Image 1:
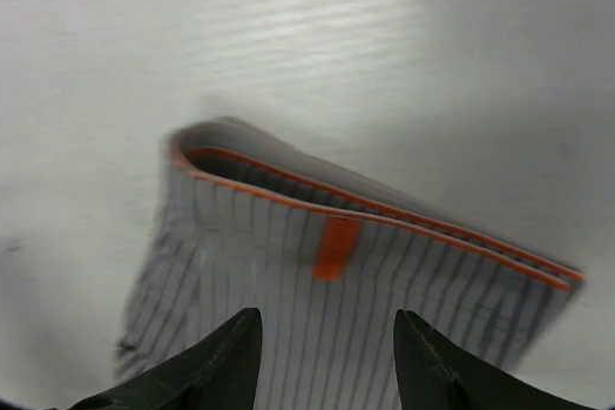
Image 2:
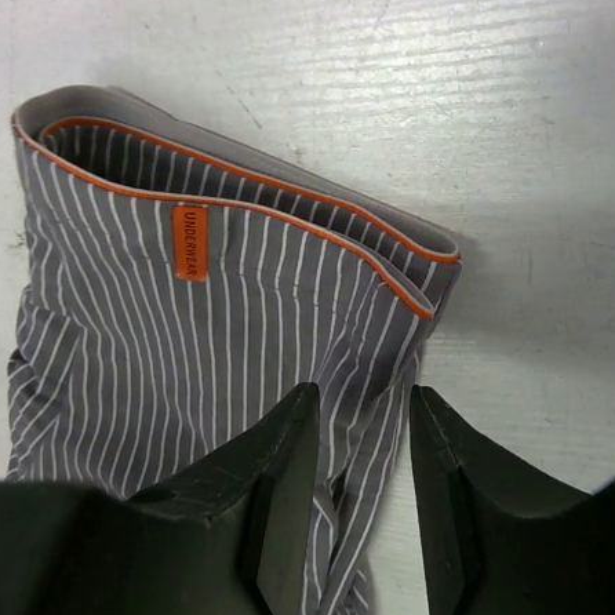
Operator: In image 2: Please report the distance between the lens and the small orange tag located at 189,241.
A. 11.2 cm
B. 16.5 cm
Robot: B
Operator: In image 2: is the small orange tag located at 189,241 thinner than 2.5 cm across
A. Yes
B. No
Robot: A
